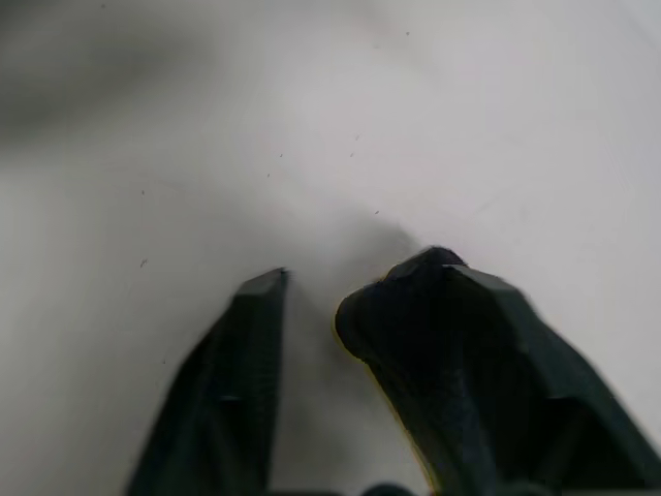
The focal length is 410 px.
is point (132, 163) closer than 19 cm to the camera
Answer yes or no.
yes

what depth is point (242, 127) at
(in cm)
11.5 cm

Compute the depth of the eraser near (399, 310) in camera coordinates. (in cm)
9.4 cm

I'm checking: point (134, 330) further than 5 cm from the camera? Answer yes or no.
yes

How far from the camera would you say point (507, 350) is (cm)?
7.2 cm

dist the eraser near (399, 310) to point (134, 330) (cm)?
5.9 cm

